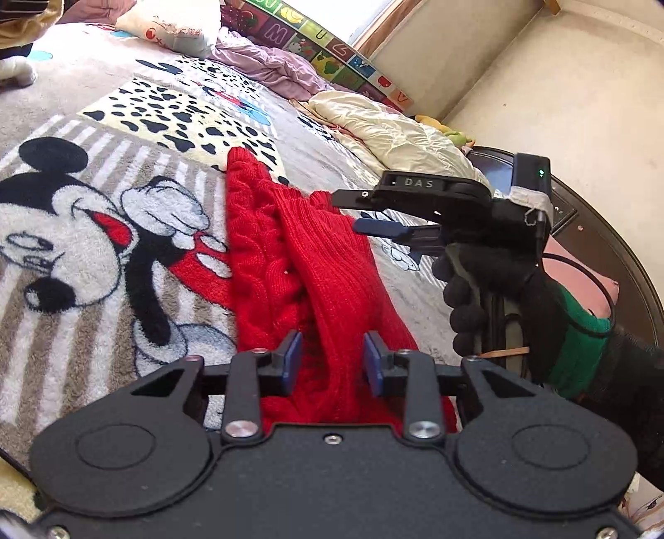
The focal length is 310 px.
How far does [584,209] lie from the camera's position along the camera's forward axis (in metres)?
1.024

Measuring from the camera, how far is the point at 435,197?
0.202m

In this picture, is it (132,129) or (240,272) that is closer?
(240,272)

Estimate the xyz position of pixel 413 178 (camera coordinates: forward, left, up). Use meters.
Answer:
(0.211, -0.057, 0.064)

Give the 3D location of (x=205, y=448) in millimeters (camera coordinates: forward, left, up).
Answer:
(51, 26, -37)

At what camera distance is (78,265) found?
138 millimetres

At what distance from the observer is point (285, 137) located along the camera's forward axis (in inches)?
24.72

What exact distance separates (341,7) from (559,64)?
1.392 m

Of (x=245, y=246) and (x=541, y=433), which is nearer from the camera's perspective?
(x=541, y=433)

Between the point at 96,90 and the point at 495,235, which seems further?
the point at 96,90

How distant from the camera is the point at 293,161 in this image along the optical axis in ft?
1.757

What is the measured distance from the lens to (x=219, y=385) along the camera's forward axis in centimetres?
9.0

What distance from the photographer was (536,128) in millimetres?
1322

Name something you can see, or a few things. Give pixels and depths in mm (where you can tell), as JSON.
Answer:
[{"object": "red sweater", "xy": [316, 265]}, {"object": "plush cartoon-print blanket", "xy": [125, 232], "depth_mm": 180}]

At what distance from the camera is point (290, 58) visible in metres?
1.209

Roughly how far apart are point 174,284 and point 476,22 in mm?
2302

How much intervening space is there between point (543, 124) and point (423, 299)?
1.572m

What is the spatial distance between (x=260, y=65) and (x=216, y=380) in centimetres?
131.5
